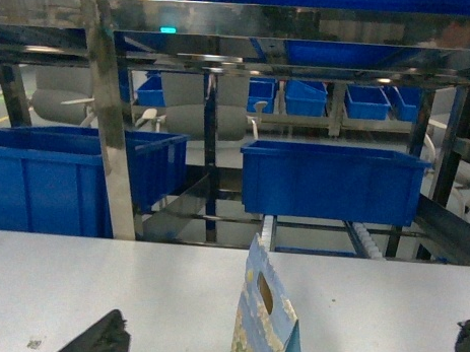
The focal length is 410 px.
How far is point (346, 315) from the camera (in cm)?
53.0
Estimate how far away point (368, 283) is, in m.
0.596
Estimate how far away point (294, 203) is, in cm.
104.0
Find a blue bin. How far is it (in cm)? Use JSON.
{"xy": [291, 179], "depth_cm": 101.5}
